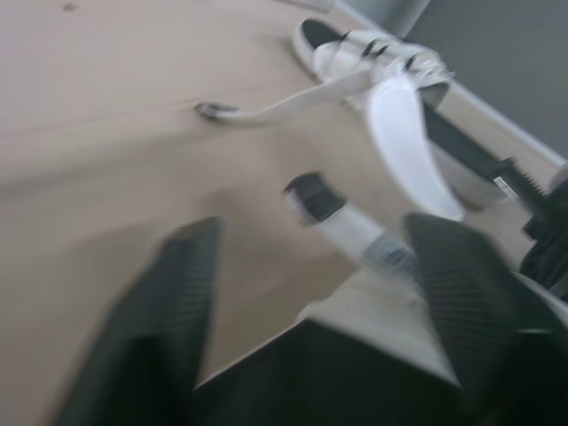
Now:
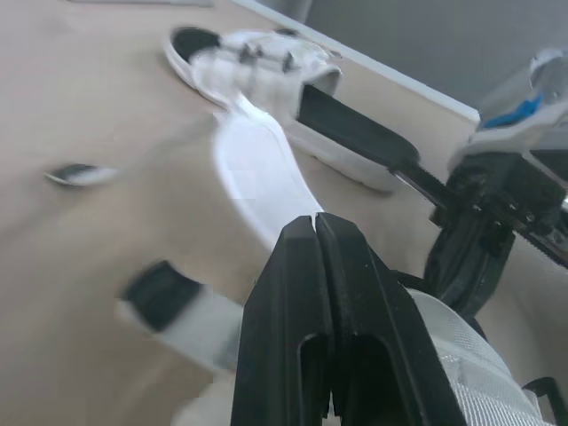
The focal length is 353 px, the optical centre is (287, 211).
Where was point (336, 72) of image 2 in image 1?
[447, 85]
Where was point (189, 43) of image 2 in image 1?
[317, 34]
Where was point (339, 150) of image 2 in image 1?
[439, 154]
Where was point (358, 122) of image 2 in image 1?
[460, 134]
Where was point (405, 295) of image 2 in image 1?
on the gripper
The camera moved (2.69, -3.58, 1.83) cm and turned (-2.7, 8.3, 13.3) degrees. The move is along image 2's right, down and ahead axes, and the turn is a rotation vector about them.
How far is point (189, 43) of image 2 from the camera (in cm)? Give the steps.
In image 1: (317, 34)
Lens distortion: small
Without the rotation = (317, 34) rotated by (2.7, -8.3, -13.3) degrees = (221, 15)
Shift in x = 221 - 189 = 32 px
Pixels from centre = 221 - 287 = -66 px
Depth = (focal length · move right - pixels from centre · move ahead) / shift = (353 · 2.69 - (-66) · 1.83) / 32 = (949.57 - (-120.78)) / 32 = 1070.35 / 32 = 33.4 cm
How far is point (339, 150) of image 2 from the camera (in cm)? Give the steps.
In image 1: (439, 154)
Lens distortion: small
Without the rotation = (439, 154) rotated by (2.7, -8.3, -13.3) degrees = (365, 113)
Shift in y = 113 - 150 = -37 px
Pixels from centre = 113 - 211 = -98 px
Depth = (focal length · move down - pixels from centre · move ahead) / shift = (353 · (-3.58) - (-98) · 1.83) / (-37) = (-1263.74 - (-179.34)) / (-37) = -1084.4 / (-37) = 29.3 cm
